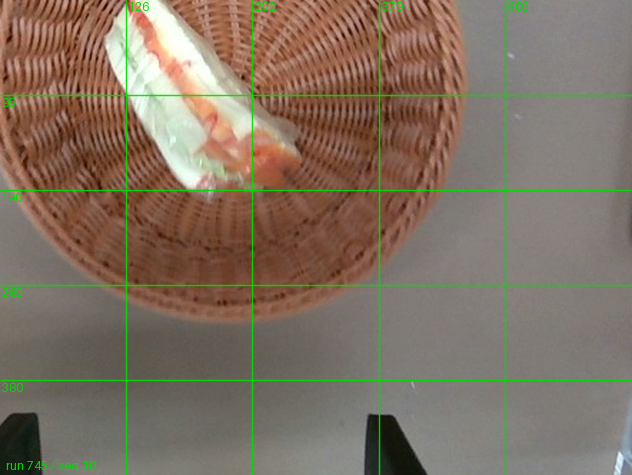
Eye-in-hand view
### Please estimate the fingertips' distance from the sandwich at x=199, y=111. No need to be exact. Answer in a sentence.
It's 17 centimeters.

